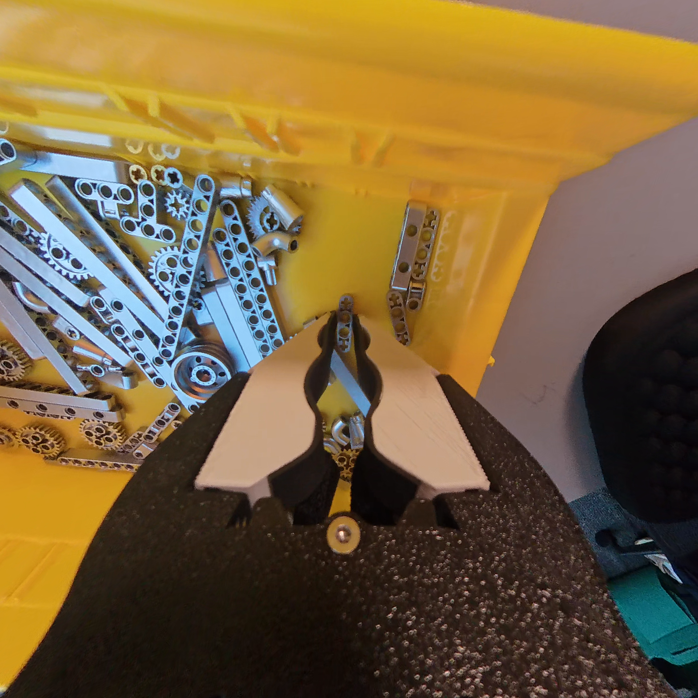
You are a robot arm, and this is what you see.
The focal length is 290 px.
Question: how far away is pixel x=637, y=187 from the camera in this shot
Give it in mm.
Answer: approx. 130 mm

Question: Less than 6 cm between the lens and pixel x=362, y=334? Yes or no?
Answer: no

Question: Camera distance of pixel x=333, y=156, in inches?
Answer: approx. 3.1 in

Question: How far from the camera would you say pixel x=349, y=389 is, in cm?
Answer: approx. 16.5 cm

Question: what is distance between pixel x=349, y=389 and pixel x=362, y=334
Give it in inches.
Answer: approx. 2.0 in

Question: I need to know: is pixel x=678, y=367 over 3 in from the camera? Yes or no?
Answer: yes

